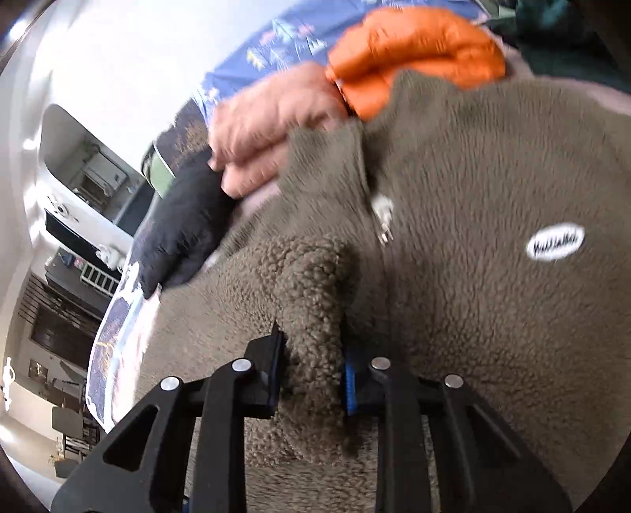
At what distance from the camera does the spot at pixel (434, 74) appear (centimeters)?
20.1 cm
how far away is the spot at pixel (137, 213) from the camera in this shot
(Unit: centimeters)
266.7 cm
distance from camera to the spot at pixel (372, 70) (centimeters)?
25.3 cm
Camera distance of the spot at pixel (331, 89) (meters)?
0.311 m
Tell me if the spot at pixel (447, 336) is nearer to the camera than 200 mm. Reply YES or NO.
YES
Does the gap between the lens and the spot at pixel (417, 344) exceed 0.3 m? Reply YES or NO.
NO
